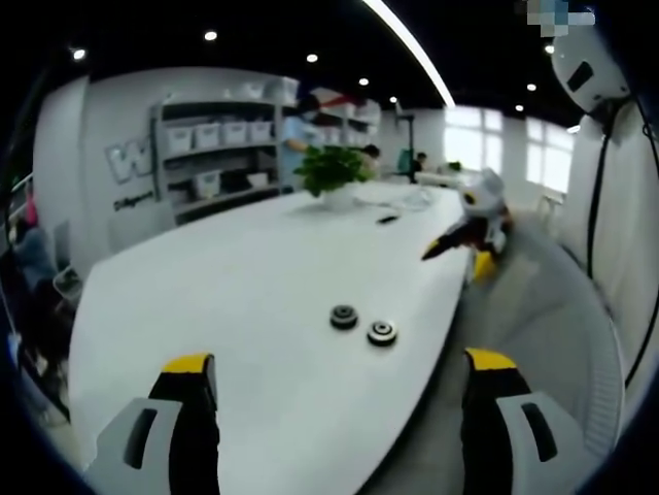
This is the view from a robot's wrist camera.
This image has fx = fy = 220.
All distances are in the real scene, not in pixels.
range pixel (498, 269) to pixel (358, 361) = 27.8 cm
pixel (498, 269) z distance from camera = 30.0 cm
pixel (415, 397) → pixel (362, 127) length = 449.5 cm
